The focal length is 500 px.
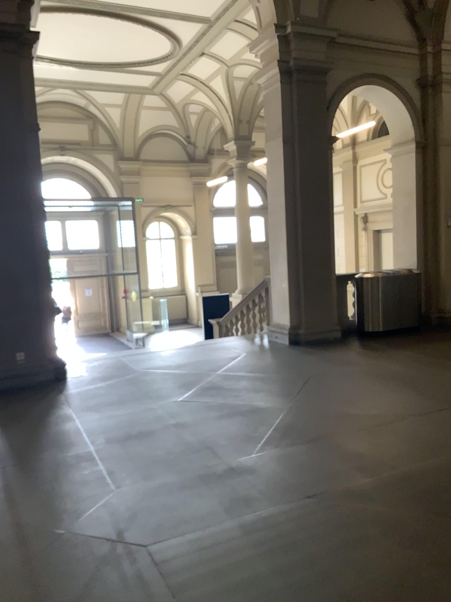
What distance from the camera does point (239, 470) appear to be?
3473 mm

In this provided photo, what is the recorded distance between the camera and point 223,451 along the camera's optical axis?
3.82 meters

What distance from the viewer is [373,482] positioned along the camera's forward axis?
3.18 m

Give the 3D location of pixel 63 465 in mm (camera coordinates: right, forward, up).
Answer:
(-1175, 3678, -1248)

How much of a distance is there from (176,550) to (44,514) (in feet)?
3.02

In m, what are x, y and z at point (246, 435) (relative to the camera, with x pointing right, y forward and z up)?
(0.18, 4.13, -1.15)

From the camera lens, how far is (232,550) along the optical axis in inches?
101

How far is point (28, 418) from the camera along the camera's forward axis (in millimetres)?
4789

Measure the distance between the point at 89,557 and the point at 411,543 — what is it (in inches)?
64.1

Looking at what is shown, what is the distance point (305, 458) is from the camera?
11.8 ft

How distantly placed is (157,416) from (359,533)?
2.48 metres

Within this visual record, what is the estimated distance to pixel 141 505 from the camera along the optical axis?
305cm

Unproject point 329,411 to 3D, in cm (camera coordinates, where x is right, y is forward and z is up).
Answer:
(94, 456, -106)

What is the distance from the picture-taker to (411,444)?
3.73 m

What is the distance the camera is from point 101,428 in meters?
4.45
